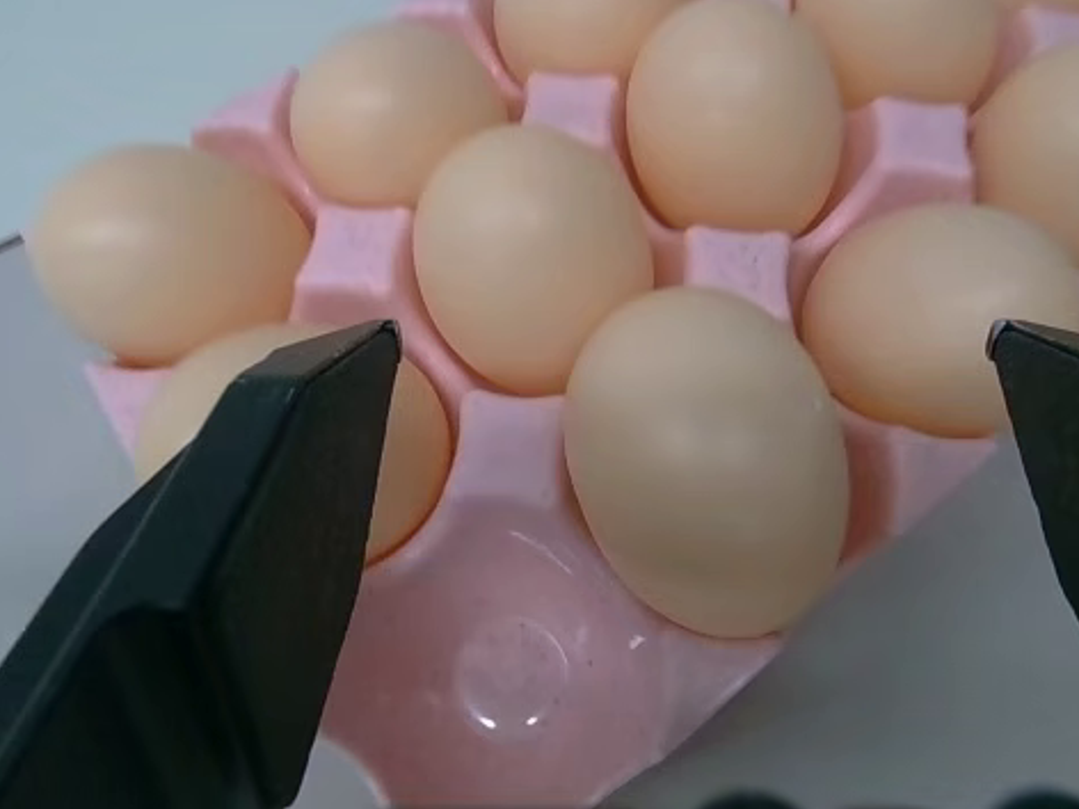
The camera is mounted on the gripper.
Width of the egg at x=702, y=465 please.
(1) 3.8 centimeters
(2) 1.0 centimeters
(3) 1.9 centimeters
(1) 3.8 centimeters
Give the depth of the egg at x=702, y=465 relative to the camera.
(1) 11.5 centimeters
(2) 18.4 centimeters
(1) 11.5 centimeters
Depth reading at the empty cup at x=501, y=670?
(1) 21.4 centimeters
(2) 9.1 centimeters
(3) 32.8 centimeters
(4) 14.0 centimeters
(4) 14.0 centimeters
